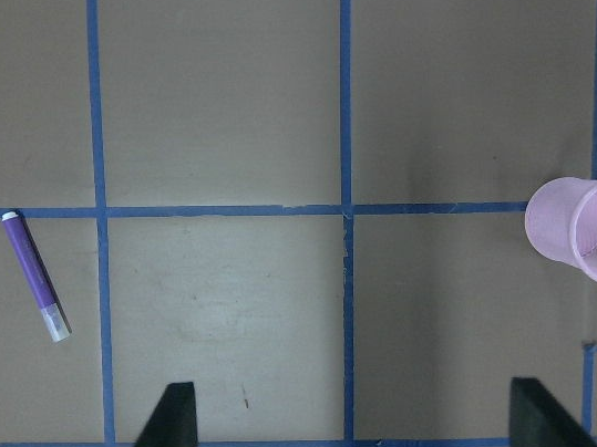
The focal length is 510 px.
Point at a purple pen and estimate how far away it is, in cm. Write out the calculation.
Location: (35, 290)
Edges: (9, 211), (63, 338)
Apparent size = √((63 - 9)² + (338 - 211)²) = 138 px
Real size ≈ 13.6 cm
Depth = focal length × real size / apparent size = 510 × 13.6 / 138 = 50.3 cm
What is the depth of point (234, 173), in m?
0.50
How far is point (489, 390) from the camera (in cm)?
51.9
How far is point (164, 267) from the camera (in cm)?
50.8
